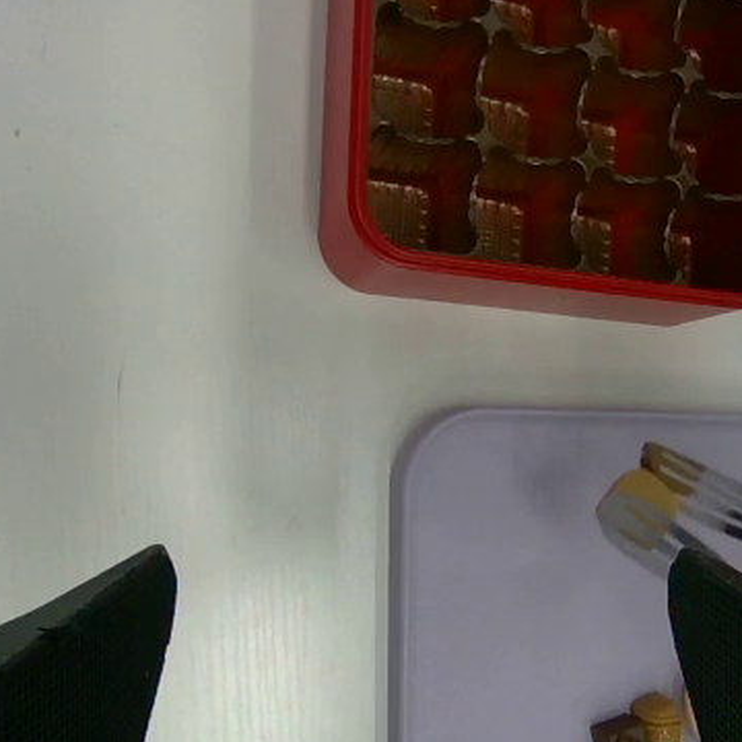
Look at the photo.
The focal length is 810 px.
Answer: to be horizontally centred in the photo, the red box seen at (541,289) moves left.
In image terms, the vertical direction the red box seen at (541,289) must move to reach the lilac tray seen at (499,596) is down.
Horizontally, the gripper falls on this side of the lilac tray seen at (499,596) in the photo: left
